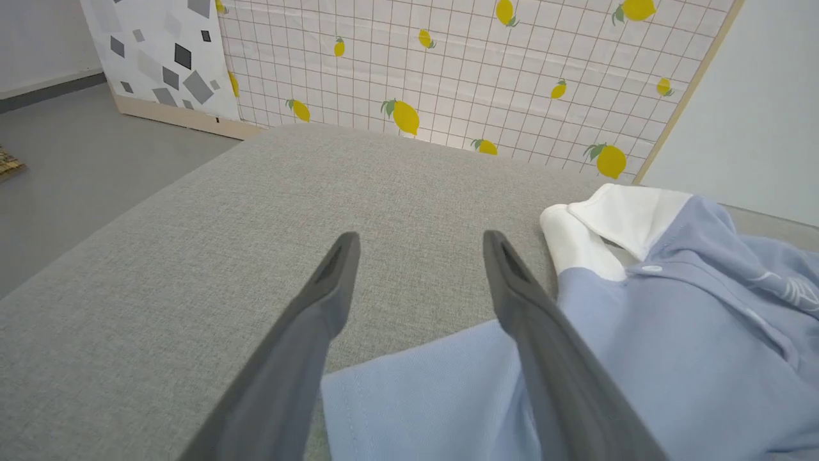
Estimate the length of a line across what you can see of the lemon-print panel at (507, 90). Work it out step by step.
Real span ≈ 122.4 cm
Edge pixels: (240, 90), (685, 90)
Span in the image = 685 - 240 = 445 px
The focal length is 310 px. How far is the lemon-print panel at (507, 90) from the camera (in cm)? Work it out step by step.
Depth = focal length × real span / span in the image = 310 × 122.4 / 445 = 85.3 cm
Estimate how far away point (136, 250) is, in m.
0.23
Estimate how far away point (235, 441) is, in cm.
5.0
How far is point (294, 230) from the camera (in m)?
0.25
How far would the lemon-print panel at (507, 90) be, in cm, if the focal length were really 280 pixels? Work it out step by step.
Depth = focal length × real span / span in the image = 280 × 122.4 / 445 = 77.0 cm
